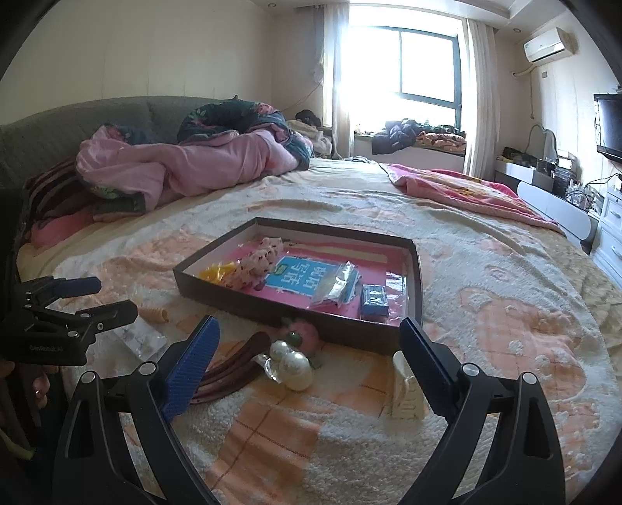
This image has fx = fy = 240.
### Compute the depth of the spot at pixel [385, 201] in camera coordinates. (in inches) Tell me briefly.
Its depth is about 27.2 in.

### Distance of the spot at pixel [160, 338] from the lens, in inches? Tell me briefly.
Looks like 8.3 in.

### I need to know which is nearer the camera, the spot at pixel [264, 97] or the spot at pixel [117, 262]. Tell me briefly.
Closer: the spot at pixel [117, 262]

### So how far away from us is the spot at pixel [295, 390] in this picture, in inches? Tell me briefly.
Estimated at 6.9 in.

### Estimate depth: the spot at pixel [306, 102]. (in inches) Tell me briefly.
About 98.3 in.

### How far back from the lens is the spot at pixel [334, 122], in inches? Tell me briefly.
Close to 93.8 in.

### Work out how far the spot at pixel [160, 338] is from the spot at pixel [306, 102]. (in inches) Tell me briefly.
roughly 118.7 in

